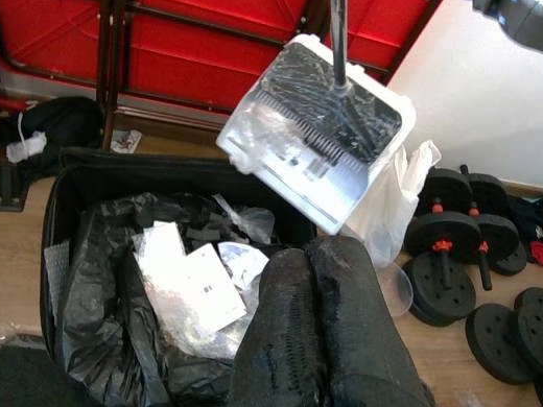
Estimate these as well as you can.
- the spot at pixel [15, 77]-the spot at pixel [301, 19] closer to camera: the spot at pixel [301, 19]
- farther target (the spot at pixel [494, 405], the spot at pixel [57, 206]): the spot at pixel [494, 405]
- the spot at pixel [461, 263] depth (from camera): 126.8cm
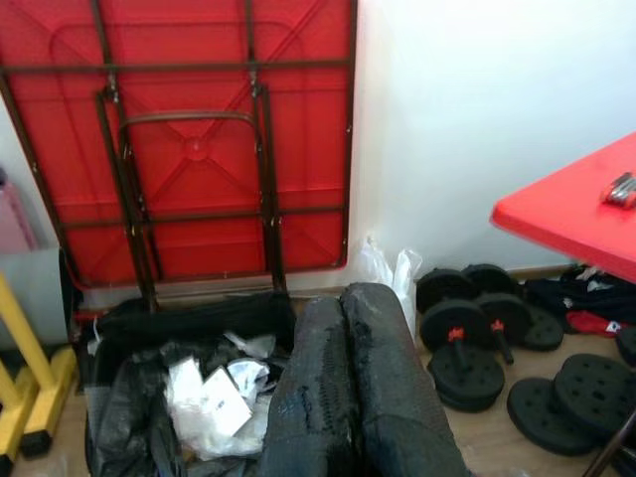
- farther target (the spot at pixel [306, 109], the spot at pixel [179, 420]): the spot at pixel [306, 109]
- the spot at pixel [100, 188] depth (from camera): 109.7cm
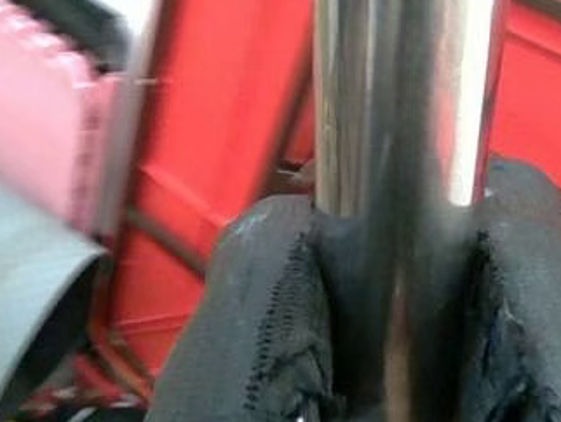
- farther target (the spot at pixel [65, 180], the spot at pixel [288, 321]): the spot at pixel [65, 180]
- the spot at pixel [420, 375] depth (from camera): 8.2cm
